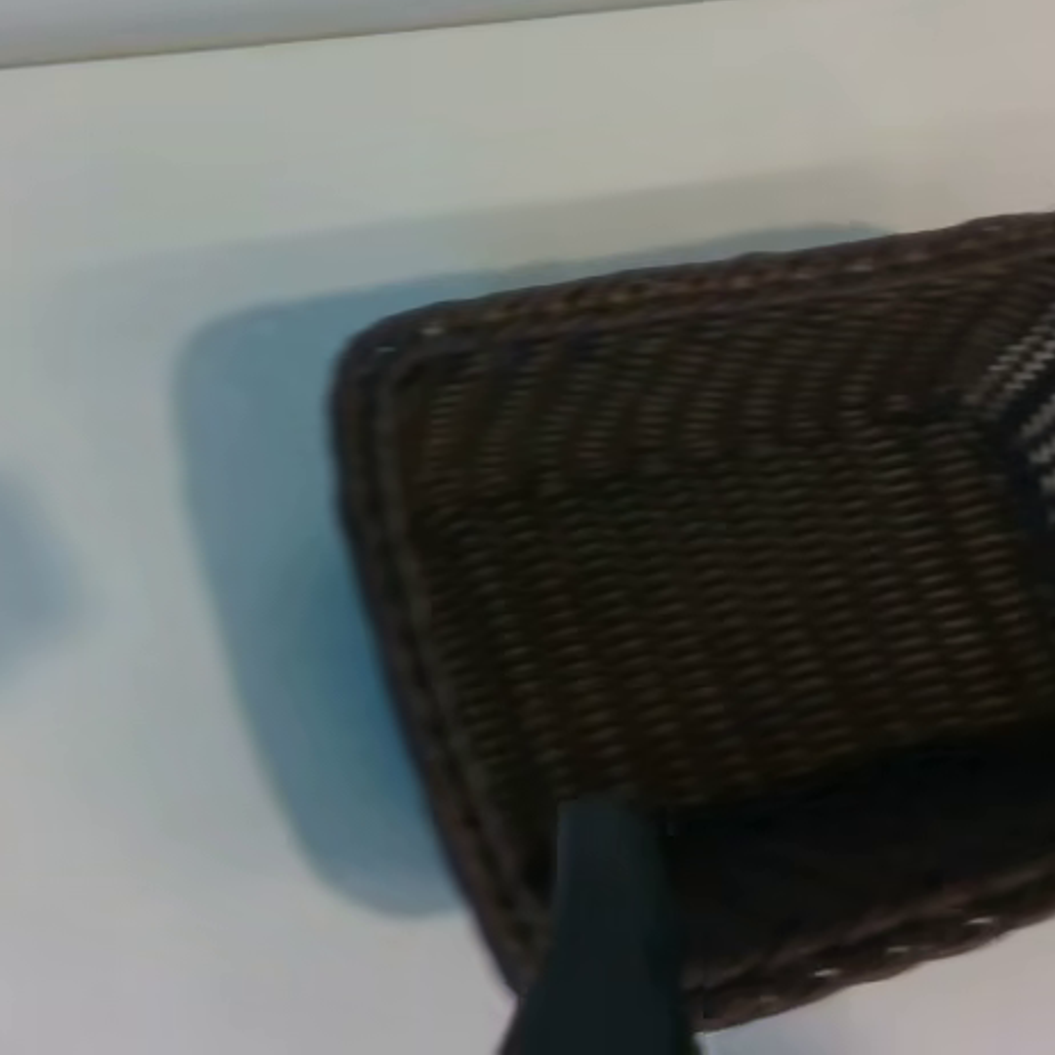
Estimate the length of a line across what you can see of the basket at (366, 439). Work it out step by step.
True size ≈ 22.3 cm
Opposite edges: (724, 262), (832, 991)
Size in pixels = √((832 - 724)² + (991 - 262)²) = 737 px
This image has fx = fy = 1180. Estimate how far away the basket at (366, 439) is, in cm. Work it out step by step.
Depth = focal length · true size / size in pixels = 1180 · 22.3 / 737 = 35.7 cm
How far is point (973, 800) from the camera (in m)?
0.393
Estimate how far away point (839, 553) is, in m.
0.447
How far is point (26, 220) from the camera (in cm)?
42.7
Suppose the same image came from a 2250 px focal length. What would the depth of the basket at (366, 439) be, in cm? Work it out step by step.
Depth = focal length · true size / size in pixels = 2250 · 22.3 / 737 = 68.1 cm
